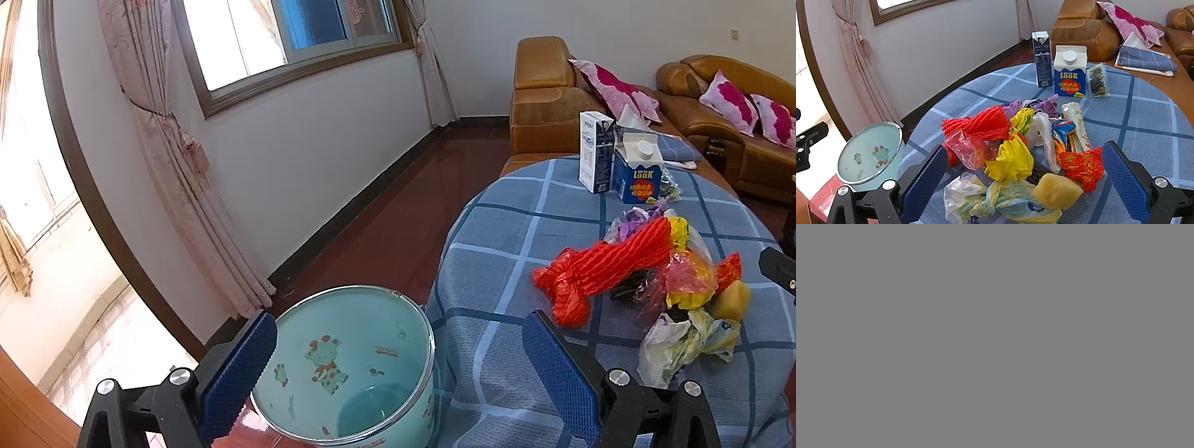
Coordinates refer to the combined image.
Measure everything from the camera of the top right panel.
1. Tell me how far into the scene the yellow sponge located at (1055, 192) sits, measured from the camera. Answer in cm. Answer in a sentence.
It's about 16.3 cm away.
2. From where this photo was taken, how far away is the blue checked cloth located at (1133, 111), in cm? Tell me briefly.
Close to 34.6 cm.
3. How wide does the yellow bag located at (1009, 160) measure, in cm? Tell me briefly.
The yellow bag located at (1009, 160): about 4.6 cm.
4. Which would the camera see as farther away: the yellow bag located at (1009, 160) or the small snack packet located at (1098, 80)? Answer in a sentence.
The small snack packet is further away.
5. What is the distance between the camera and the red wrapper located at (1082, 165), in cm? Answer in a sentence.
The camera is 21.5 cm from the red wrapper located at (1082, 165).
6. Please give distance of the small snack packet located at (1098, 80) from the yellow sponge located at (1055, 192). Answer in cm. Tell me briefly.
Approximately 34.0 cm.
